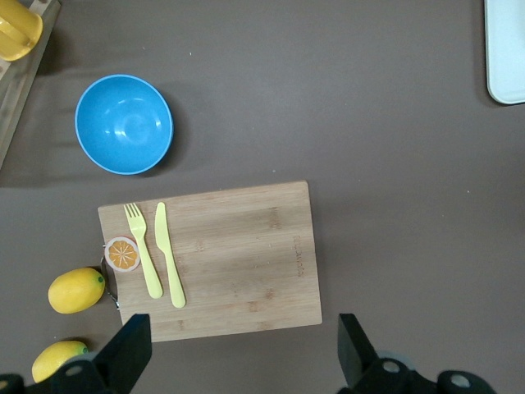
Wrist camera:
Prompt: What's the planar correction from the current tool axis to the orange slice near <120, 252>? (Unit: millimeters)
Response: The sideways and vertical offset from the gripper's axis to the orange slice near <120, 252> is 219 mm to the left and 49 mm down.

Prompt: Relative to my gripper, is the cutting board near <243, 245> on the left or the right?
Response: For alignment with the cutting board near <243, 245>, the direction of travel is left.

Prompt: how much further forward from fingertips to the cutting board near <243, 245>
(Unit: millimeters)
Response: The axial distance from the jaws to the cutting board near <243, 245> is 336 mm.

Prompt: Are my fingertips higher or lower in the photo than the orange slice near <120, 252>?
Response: In the photo, the fingertips appear lower than the orange slice near <120, 252>.

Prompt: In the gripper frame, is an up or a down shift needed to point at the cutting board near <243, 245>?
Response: In the tool frame, pointing straight at the cutting board near <243, 245> requires the gripper to move down.

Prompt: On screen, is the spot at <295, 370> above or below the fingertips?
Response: In the picture, the spot at <295, 370> is below the fingertips.

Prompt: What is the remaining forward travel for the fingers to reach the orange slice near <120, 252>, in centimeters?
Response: The forward distance from the fingertips along the gripper's pointing direction to the orange slice near <120, 252> is 33.5 cm.

